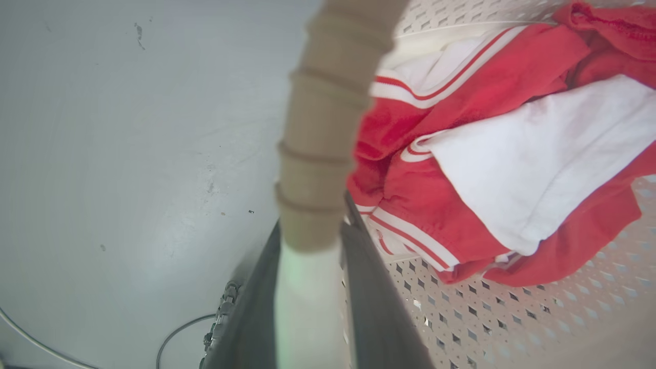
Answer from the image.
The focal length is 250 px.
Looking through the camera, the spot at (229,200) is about 18.5 in away.
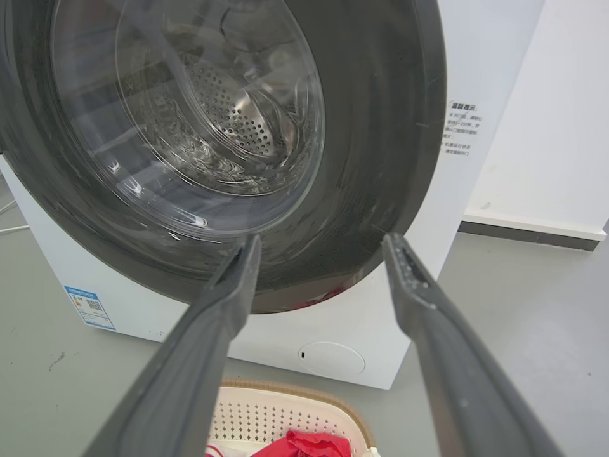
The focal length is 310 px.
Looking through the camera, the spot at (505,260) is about 36.0 in away.
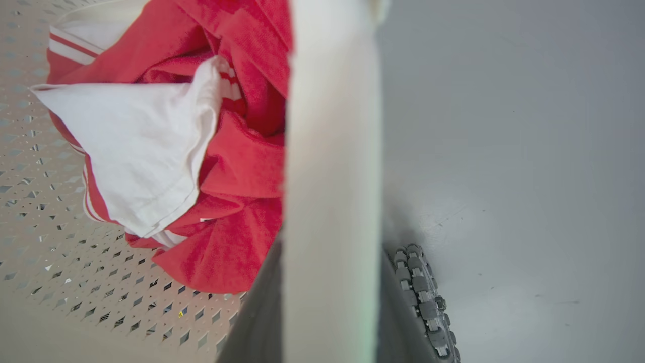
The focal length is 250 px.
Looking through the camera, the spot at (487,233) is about 16.9 in away.
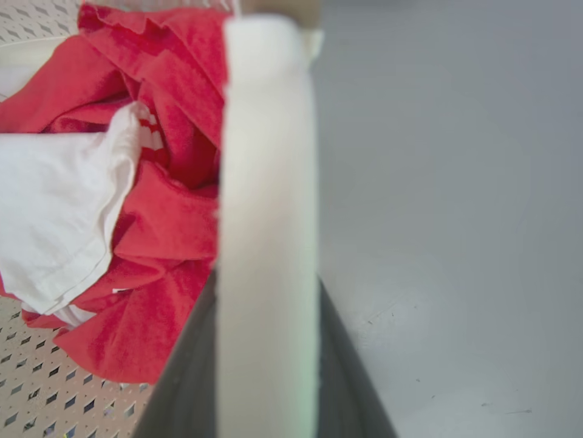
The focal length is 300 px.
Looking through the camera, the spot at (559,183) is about 18.1 in away.
